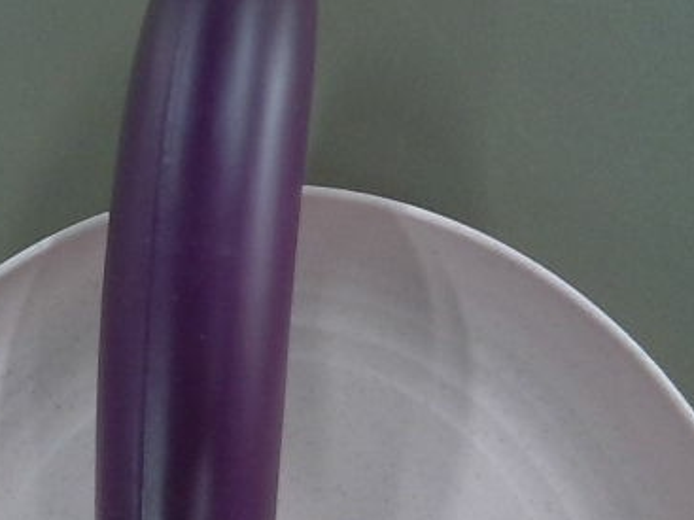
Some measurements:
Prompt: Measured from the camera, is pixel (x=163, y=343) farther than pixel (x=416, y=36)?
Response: No

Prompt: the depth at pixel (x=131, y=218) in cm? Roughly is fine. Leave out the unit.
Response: 17

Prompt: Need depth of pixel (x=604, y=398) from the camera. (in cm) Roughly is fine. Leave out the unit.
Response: 21

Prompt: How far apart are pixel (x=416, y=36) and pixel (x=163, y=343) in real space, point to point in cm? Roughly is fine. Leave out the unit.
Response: 13

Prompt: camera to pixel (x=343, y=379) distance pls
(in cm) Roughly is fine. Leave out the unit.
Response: 23

